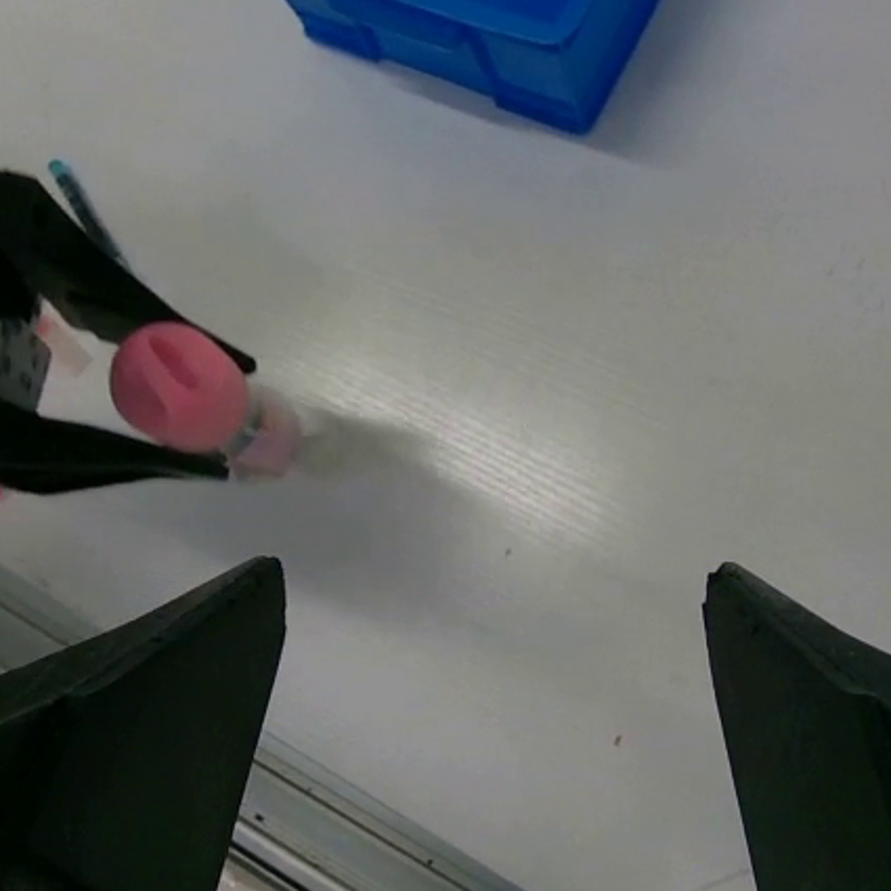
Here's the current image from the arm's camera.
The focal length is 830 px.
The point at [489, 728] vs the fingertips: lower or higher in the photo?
Lower

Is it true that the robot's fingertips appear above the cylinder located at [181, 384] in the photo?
No

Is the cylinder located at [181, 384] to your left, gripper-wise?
Yes

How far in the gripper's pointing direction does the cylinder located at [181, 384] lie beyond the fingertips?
130 mm

